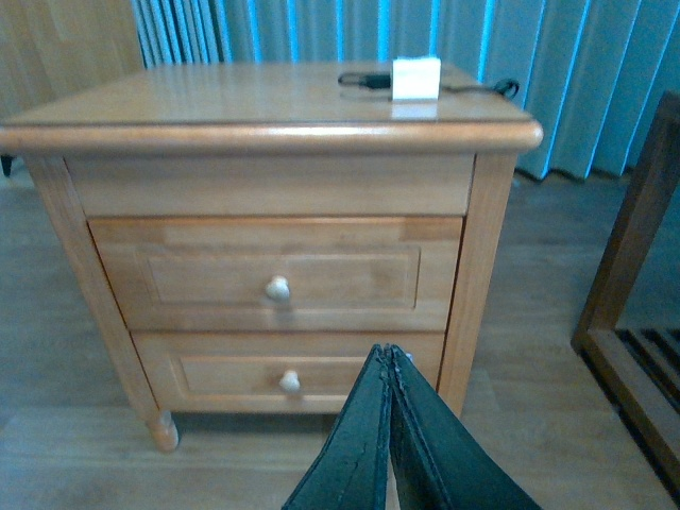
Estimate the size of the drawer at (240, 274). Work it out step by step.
True size ≈ 36.5 cm
Endpoints: (107, 274), (454, 274)
Size in the image = 454 - 107 = 347 px
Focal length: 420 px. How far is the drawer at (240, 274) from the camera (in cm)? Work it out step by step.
Depth = focal length * true size / size in the image = 420 * 36.5 / 347 = 44.2 cm
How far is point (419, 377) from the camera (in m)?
0.085
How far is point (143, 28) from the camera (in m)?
1.151
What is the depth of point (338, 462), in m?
0.064
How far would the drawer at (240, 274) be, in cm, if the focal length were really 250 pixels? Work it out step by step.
Depth = focal length * true size / size in the image = 250 * 36.5 / 347 = 26.3 cm
